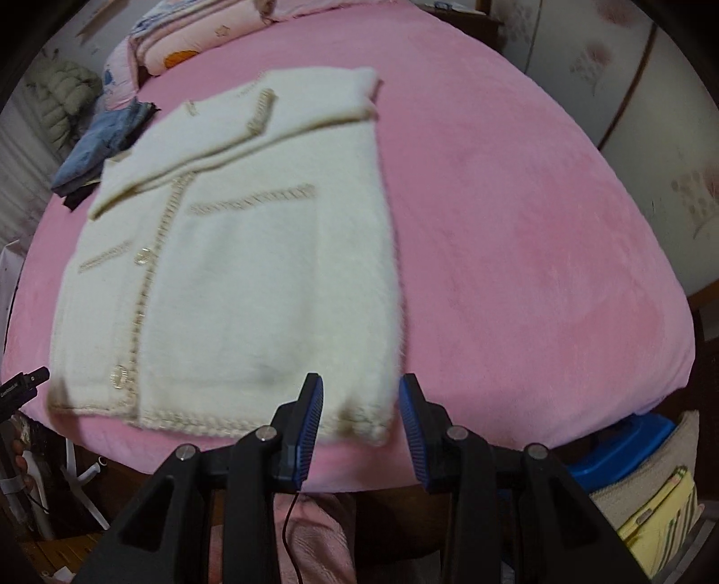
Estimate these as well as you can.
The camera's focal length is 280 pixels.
### Is there a pink bed in this image? True or false?
true

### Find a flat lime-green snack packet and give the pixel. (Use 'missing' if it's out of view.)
missing

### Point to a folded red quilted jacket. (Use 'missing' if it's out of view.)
missing

### Locate a cream cardigan and estimate the distance from the camera (centimeters). (Use 'missing' if it's out of view.)
x=251, y=268, 20.4 cm

### Compute the depth of the spot at pixel x=550, y=332 in camera coordinates. In centimeters, please.
17.3 cm

